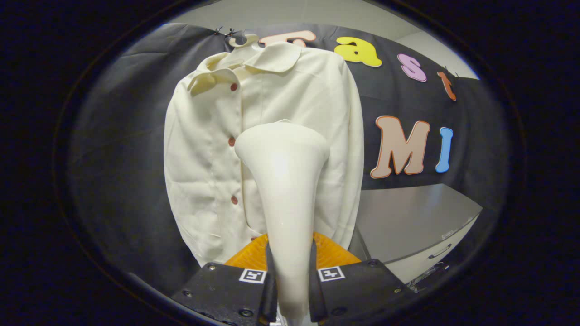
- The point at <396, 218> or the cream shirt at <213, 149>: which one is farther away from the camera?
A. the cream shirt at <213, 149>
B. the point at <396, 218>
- B. the point at <396, 218>
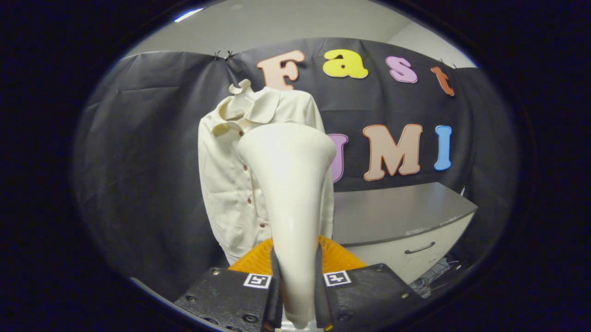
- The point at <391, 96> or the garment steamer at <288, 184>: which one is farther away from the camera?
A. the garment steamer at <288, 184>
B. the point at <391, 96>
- B. the point at <391, 96>
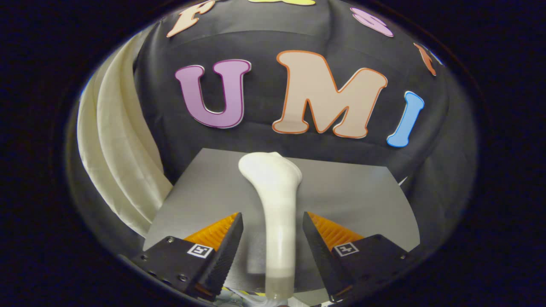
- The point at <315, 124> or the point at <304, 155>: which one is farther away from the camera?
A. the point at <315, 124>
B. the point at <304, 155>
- B. the point at <304, 155>
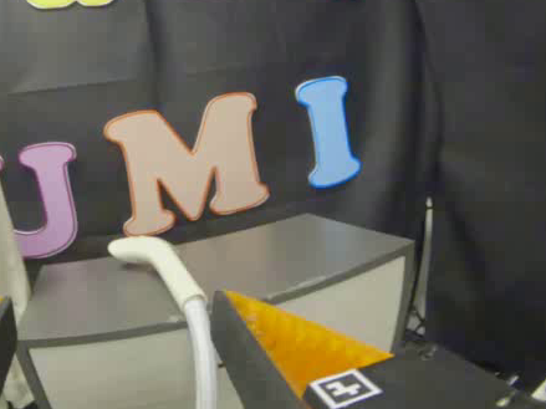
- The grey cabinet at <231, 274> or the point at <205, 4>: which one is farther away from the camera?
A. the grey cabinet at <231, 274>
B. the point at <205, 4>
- B. the point at <205, 4>
